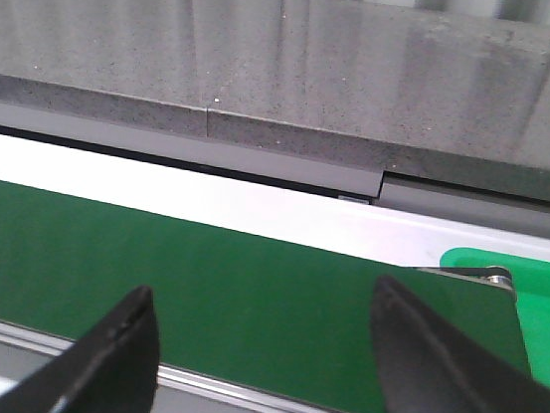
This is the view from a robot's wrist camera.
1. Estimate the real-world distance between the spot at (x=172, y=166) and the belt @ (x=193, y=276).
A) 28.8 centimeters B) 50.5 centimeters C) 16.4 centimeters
A) 28.8 centimeters
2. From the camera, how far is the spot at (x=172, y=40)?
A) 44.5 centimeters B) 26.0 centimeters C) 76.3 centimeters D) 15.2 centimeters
C) 76.3 centimeters
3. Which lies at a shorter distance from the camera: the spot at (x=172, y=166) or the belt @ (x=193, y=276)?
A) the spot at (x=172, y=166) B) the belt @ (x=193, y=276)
B) the belt @ (x=193, y=276)
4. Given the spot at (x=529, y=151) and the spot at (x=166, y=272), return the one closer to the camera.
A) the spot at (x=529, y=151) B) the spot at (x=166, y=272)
B) the spot at (x=166, y=272)
